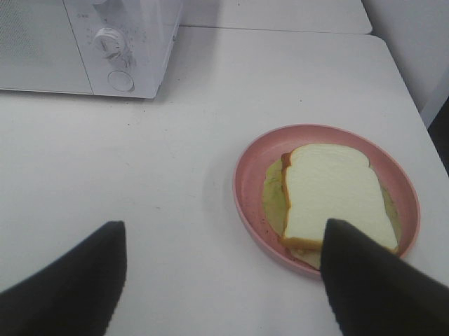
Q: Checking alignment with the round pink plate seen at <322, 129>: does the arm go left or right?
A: Right.
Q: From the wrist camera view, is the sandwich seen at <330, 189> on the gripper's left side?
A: No.
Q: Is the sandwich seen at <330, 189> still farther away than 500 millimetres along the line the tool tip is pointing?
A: No.
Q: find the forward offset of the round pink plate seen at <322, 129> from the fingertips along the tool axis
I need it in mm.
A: 348 millimetres.
